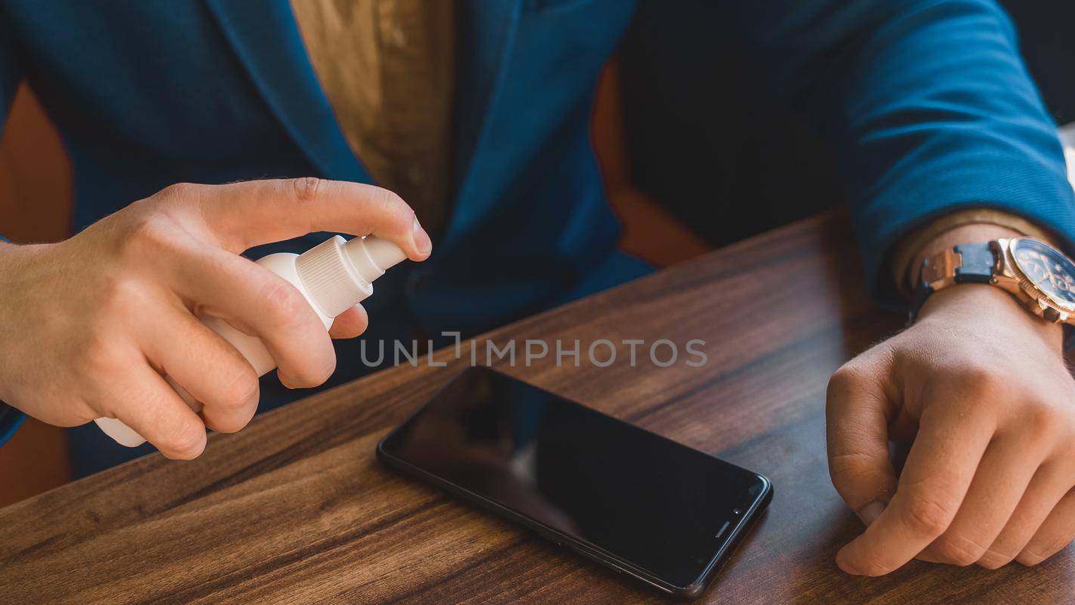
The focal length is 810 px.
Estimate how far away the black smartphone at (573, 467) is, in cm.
46.3
